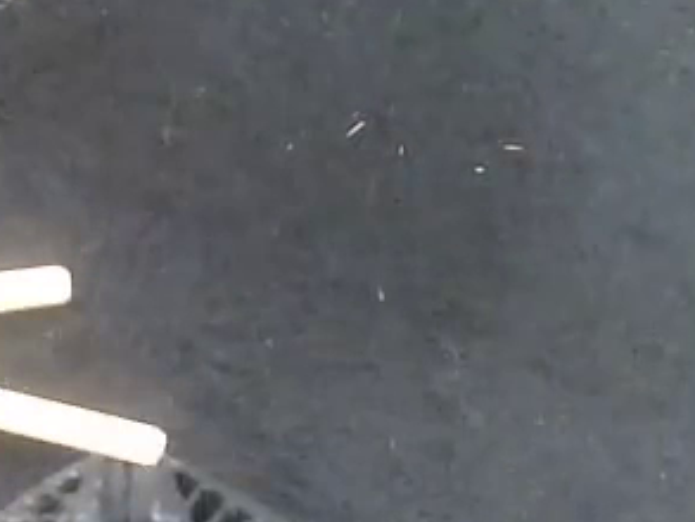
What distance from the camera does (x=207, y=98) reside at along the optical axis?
17.6 centimetres

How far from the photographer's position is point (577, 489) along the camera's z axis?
0.170 meters

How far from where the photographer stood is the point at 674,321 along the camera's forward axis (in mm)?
182

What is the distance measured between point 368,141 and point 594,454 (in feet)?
0.201

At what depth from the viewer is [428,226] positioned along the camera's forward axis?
0.178 m

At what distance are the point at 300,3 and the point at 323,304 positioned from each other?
53 mm

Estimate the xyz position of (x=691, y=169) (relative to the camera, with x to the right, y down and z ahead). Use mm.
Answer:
(57, -15, 192)

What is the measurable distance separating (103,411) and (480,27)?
9.2cm

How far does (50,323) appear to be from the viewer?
159 mm

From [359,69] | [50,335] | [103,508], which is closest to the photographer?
[103,508]

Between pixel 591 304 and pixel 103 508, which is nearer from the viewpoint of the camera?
pixel 103 508

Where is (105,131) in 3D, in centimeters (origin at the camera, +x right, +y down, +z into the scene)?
(-3.9, -2.1, 17.1)

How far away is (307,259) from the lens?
0.172 m

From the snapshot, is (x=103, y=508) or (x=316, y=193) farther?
(x=316, y=193)

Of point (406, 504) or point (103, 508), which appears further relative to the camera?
point (406, 504)

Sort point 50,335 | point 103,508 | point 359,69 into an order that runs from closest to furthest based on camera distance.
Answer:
1. point 103,508
2. point 50,335
3. point 359,69

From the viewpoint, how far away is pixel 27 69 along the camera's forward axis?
0.561ft

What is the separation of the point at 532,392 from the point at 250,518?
0.069m

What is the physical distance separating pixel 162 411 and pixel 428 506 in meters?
0.043

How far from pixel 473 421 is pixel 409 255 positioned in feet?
0.093

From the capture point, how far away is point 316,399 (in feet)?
0.541

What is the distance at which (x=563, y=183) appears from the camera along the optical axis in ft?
0.609

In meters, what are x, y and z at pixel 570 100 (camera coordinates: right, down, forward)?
(0.037, -0.027, 0.191)
